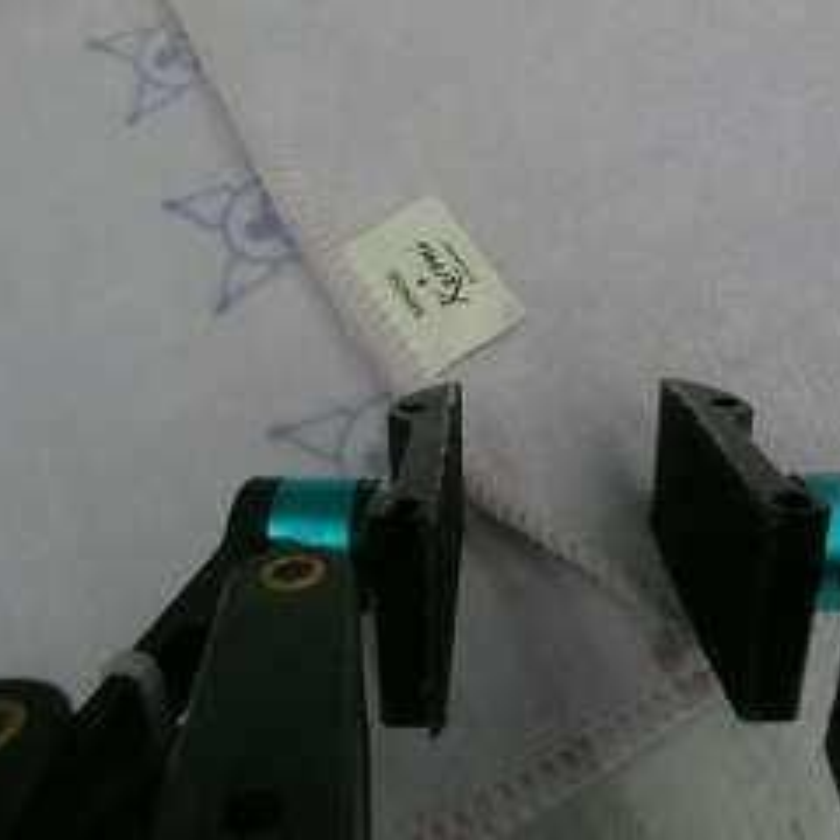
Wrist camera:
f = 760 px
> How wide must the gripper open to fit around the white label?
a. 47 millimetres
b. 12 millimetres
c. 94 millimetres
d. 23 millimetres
d.
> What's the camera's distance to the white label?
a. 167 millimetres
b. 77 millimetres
a.
